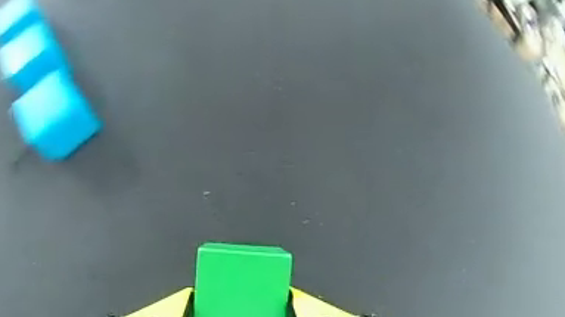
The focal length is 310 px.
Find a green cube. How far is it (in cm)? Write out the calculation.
Position in the image: (242, 289)
Opposite edges: (193, 288), (289, 295)
Apparent size = √((289 - 193)² + (295 - 288)²) = 96 px
Real size ≈ 3.2 cm
Distance = focal length × real size / apparent size = 310 × 3.2 / 96 = 10.3 cm
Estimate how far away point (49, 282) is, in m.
0.14
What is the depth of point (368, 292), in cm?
14.2
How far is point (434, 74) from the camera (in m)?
0.17
